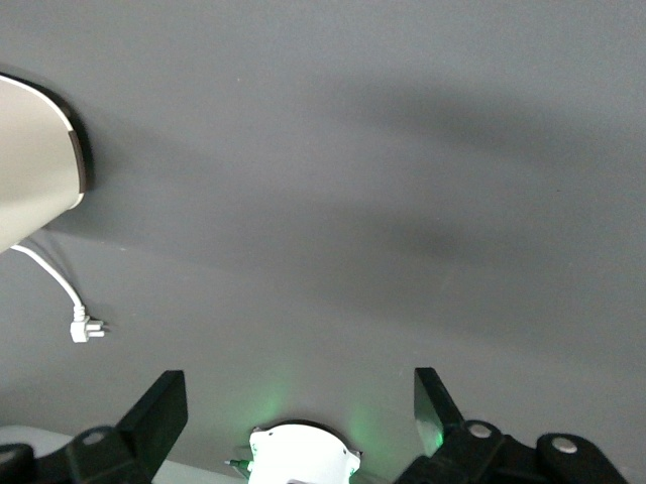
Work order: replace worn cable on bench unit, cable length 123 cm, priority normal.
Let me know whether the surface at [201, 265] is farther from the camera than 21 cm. yes
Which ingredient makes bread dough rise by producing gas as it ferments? Yeast
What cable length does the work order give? The work order gives a cable length of 123 cm.
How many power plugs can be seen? One
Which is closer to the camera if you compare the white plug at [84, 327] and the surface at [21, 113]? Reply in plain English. The surface at [21, 113] is nearer.
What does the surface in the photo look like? It is a plain, smooth grey surface.
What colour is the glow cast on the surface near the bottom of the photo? Green
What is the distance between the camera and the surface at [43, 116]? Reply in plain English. That's 35.2 cm.
